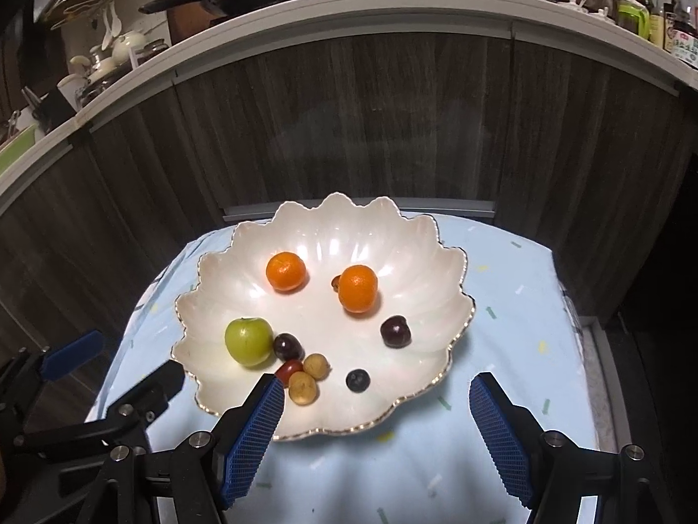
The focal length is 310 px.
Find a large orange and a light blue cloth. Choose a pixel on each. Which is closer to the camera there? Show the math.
Large orange: at (356, 281), depth: about 28.4 cm
Light blue cloth: at (403, 507), depth: about 19.2 cm
Comparison: 19.2 < 28.4
Answer: light blue cloth
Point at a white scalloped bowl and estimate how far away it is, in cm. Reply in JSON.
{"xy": [420, 274], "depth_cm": 31.3}
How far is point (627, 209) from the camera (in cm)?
45.7
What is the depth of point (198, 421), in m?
0.247
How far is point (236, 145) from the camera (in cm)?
48.7
